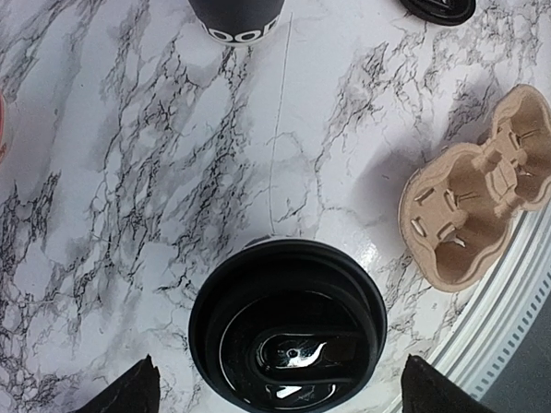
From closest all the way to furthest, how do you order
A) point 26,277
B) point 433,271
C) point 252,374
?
point 252,374, point 433,271, point 26,277

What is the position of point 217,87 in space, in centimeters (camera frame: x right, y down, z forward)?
(-4.6, -9.5, 23.2)

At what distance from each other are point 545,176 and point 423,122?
136mm

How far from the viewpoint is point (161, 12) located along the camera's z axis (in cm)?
22.5

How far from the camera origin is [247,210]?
0.238 metres

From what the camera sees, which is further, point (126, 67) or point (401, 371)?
point (401, 371)

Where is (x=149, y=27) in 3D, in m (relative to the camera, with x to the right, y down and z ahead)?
(-0.108, -0.156, 0.225)

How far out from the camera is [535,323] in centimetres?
27.0

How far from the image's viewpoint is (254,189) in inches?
9.36

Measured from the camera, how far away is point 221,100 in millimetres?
233

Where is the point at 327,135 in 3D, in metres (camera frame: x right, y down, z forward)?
(0.041, -0.056, 0.240)

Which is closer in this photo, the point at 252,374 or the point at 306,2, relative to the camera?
the point at 252,374

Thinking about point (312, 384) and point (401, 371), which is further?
point (401, 371)

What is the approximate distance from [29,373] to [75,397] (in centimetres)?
6.1

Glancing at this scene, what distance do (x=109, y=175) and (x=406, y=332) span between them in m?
0.293

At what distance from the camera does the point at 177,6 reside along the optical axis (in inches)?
8.88

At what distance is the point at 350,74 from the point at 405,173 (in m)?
0.095

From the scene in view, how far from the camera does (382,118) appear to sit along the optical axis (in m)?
0.242

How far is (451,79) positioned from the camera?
24.5cm

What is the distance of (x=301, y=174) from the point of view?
0.787 feet

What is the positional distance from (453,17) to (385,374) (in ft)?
1.128

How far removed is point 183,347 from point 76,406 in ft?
0.525

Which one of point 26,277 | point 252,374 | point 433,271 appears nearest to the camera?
point 252,374
